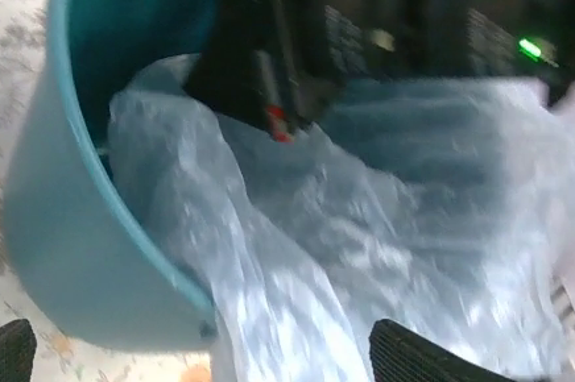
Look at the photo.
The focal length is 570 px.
Input: Taking x to grow rightward, would the offset dx = x_centre - x_object for the thin pale-blue plastic bag at pixel (405, 224) be positive or negative?
Output: negative
Input: Is there more horizontal room between the thin pale-blue plastic bag at pixel (405, 224) and the right edge of the photo than between it and the left edge?
Output: no
